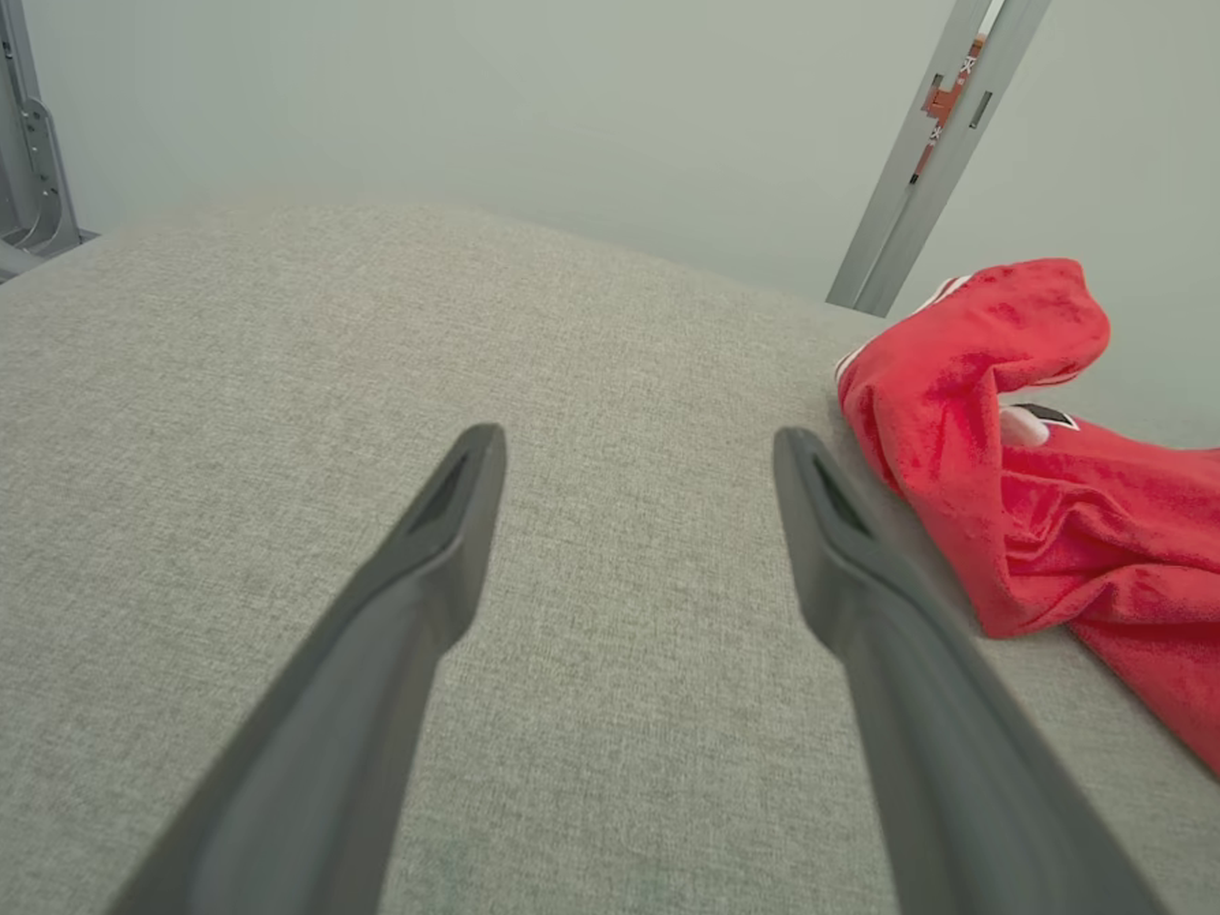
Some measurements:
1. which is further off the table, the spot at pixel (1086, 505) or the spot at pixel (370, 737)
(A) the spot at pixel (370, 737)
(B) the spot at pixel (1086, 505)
A
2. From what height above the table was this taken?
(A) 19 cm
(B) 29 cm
A
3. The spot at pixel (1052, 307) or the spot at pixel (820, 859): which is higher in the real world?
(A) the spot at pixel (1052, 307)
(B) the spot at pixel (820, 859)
A
